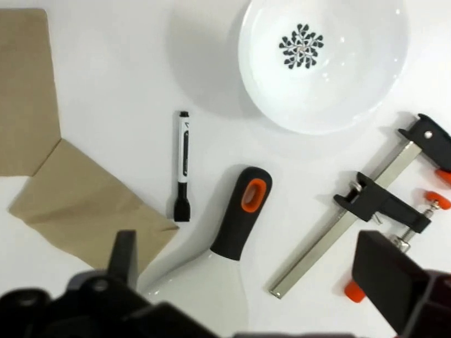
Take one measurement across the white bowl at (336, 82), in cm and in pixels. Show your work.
True size ≈ 14.9 cm
Edge pixels: (239, 67), (402, 67)
Size in the image = 402 - 239 = 163 px
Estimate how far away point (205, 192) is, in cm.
45.6
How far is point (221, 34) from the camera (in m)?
0.400
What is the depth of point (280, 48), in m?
0.407
